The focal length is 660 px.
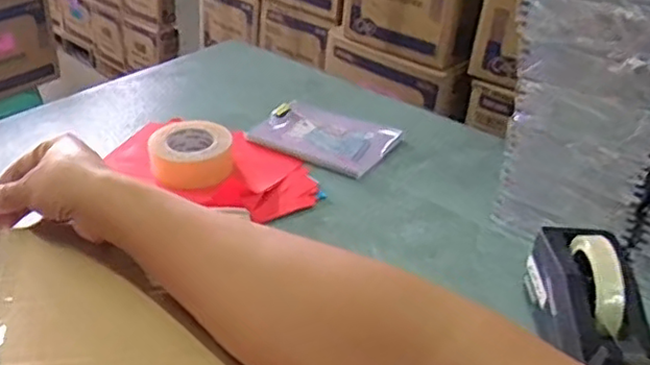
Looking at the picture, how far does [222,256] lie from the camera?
0.325m

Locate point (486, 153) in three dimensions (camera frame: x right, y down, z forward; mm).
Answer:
(259, -50, 1180)

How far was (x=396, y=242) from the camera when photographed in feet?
3.059

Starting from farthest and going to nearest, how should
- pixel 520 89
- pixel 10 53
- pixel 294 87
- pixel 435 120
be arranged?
pixel 10 53
pixel 294 87
pixel 435 120
pixel 520 89

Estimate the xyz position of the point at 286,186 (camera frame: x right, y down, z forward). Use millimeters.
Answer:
(-63, 5, 1011)

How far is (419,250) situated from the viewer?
918mm

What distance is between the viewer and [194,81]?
4.496 feet

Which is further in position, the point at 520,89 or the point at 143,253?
the point at 520,89

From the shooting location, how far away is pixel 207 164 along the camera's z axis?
3.282 ft

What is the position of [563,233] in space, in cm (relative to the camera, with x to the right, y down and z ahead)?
(26.0, 5.5, 82.0)

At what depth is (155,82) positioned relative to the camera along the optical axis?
1.341m

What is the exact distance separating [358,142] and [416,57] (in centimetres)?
82.3

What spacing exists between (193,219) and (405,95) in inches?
65.26

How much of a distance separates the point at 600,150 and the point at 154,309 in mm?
635

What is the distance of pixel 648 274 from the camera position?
0.866m

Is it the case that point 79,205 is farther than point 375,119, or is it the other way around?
point 375,119

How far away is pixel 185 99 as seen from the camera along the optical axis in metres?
1.318

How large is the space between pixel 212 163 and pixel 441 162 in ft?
1.231

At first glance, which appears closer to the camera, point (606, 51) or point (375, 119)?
point (606, 51)

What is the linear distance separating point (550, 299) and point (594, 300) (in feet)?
0.146

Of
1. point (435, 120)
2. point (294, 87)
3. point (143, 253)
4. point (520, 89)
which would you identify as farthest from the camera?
point (294, 87)

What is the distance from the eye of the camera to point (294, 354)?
299 mm

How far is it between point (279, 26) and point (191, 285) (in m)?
2.115
